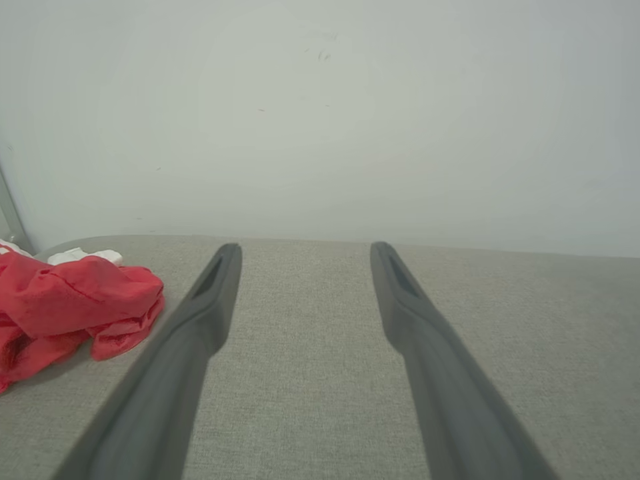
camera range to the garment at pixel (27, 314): 21.5 cm
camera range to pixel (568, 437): 22.4 cm
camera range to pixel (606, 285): 40.1 cm
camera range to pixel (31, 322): 21.9 cm
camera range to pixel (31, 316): 21.7 cm
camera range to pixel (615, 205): 64.9 cm
